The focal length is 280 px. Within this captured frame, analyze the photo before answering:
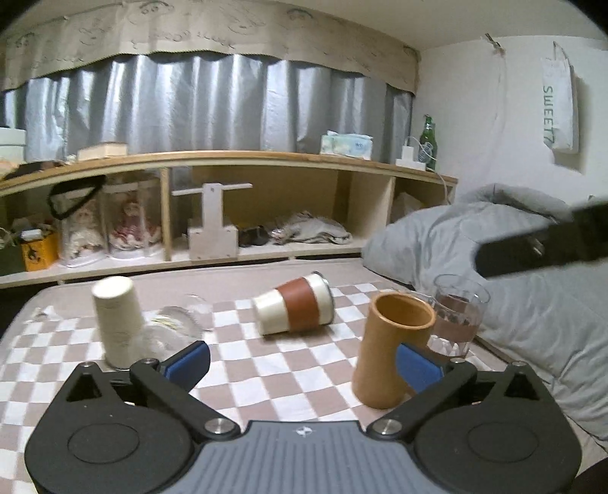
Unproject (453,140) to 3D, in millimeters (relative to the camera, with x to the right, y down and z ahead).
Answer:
(603, -547, 929)

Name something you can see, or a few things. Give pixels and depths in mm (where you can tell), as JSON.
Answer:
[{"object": "paper bag", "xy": [559, 110]}, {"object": "bed", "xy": [266, 274], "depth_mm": 698}, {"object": "white paper cup", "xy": [118, 321], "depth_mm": 273}, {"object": "checkered cloth", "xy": [289, 365], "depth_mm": 342}, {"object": "upright drinking glass", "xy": [458, 317]}, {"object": "brown band", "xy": [295, 310]}]

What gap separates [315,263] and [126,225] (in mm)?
550

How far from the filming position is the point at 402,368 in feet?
0.432

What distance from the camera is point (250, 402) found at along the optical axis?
282mm

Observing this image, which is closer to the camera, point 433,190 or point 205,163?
point 205,163

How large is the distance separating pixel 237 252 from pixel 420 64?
1.188m

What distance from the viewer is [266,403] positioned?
0.924ft

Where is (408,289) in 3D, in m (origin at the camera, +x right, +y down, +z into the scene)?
(0.280, 0.034, 0.724)

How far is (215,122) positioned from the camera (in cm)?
83.7

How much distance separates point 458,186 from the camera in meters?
0.958

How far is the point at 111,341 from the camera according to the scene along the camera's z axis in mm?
277

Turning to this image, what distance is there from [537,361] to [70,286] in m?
1.057

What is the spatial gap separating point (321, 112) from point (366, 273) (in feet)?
2.175

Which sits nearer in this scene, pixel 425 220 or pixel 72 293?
pixel 72 293

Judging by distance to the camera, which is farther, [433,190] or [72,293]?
[433,190]

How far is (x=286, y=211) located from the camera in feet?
3.309

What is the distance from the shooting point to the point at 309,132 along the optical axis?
0.979 m
